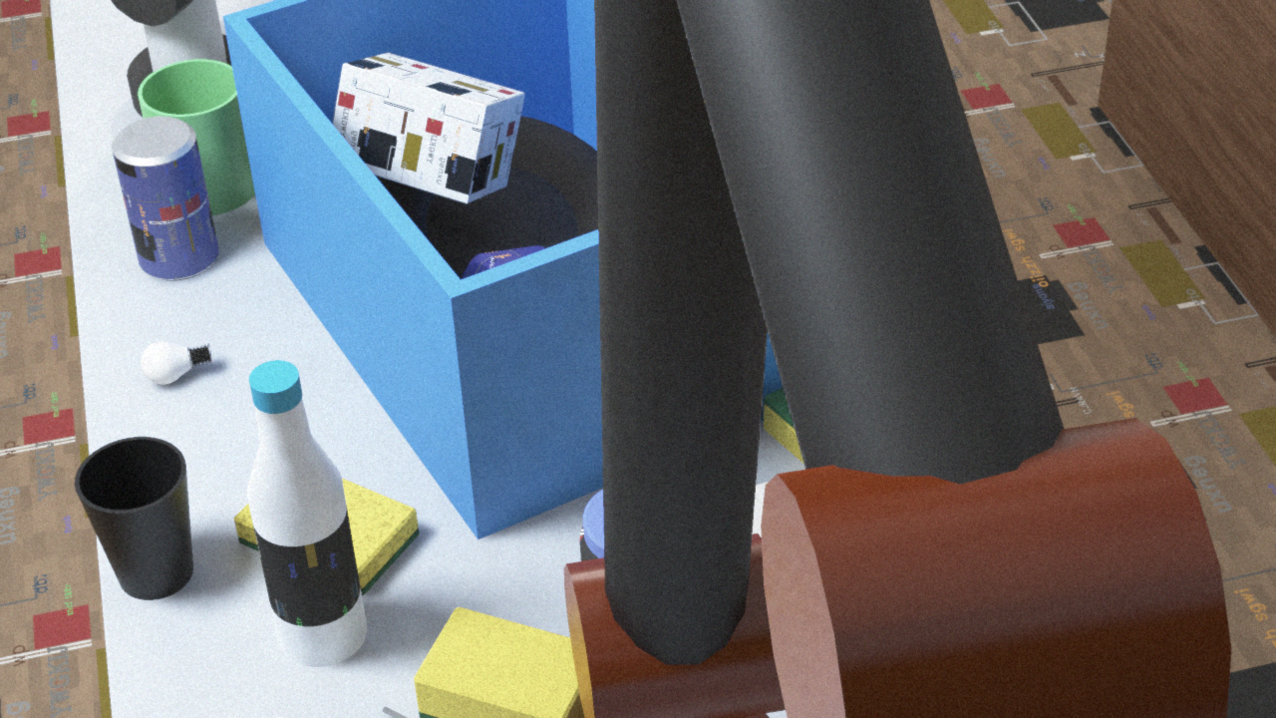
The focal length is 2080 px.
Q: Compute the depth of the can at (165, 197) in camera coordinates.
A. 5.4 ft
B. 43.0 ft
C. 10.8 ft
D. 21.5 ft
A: A
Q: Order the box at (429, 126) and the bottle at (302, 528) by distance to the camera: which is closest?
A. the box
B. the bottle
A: B
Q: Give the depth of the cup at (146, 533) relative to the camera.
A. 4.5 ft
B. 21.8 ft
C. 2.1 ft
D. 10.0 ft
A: A
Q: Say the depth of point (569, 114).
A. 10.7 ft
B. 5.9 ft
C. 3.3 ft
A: B
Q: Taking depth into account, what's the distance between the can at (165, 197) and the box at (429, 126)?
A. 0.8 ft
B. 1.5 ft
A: A
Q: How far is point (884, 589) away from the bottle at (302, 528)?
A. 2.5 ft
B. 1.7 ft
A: A
